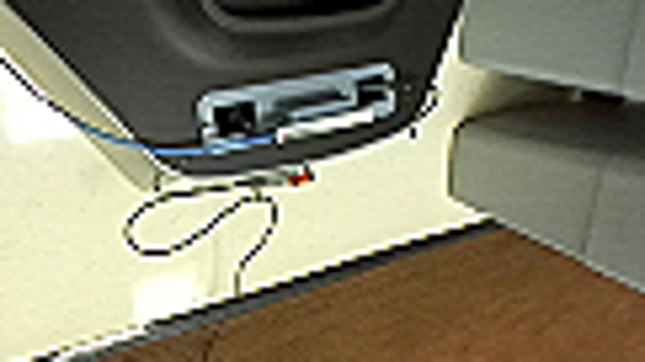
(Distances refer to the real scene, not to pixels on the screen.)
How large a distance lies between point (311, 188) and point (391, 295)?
41.5 cm

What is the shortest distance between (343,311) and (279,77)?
0.791 meters

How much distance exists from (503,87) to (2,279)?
1.121 m

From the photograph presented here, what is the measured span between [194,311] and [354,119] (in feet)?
1.964

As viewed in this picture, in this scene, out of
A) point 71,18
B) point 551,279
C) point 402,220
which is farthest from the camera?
point 551,279

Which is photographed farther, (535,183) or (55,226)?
(535,183)

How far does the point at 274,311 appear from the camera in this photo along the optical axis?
1010mm

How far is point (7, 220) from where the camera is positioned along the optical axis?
68.3 cm

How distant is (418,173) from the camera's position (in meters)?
1.132

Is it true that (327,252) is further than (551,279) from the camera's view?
No

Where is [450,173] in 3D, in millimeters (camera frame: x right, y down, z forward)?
(303, -18, 1195)

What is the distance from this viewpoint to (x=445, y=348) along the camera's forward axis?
141.5cm

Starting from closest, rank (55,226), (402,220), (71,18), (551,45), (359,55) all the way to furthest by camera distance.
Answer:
1. (71,18)
2. (359,55)
3. (55,226)
4. (551,45)
5. (402,220)

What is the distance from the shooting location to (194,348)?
894mm

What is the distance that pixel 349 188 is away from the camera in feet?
3.350

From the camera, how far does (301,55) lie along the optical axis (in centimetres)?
46.2

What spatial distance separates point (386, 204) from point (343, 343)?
13.96 inches

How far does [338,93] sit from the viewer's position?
49.6 cm

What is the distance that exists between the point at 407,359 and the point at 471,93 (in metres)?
0.719

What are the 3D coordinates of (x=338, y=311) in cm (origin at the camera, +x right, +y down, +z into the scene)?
(3.5, 30.4, 112.1)

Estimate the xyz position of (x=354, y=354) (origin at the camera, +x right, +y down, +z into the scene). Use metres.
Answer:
(0.077, 0.430, 1.195)

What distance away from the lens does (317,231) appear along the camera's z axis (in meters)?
1.006

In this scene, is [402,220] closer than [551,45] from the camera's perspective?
No
